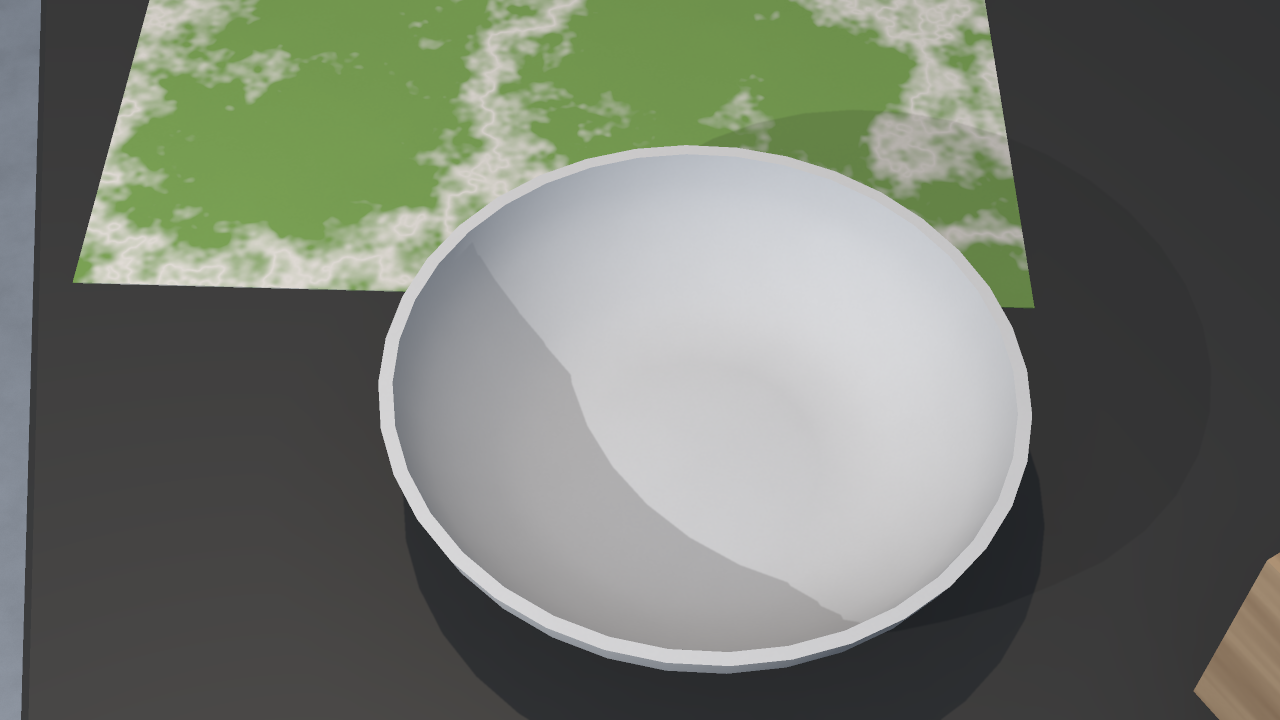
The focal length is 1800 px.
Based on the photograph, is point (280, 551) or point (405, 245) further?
point (405, 245)

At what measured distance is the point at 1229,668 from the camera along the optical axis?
1.195 ft

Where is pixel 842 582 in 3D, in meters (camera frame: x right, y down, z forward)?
(0.043, 0.047, 0.384)

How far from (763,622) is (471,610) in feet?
0.21

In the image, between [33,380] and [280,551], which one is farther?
[33,380]

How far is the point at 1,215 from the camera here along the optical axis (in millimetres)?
1659

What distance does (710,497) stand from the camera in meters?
0.40

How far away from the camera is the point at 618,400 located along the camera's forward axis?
417 mm

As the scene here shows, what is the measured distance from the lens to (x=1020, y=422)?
37.9 cm

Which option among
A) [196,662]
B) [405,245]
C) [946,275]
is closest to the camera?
[196,662]

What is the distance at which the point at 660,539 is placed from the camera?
0.39m

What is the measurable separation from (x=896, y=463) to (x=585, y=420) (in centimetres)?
7.1

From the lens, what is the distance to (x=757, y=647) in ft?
1.19

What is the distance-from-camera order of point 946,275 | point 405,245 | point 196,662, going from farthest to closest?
point 405,245, point 946,275, point 196,662

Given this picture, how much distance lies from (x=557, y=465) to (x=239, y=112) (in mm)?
145

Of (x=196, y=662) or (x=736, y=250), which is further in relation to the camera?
(x=736, y=250)

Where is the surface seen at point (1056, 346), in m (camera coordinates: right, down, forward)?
(0.101, -0.003, 0.436)

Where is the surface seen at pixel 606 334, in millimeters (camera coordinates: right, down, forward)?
(-8, -6, 427)

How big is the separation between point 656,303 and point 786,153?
0.224 ft

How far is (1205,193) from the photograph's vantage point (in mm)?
470

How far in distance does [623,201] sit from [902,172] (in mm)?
85

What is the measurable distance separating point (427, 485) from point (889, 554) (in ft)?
0.33

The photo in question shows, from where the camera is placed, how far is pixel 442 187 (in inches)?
18.23
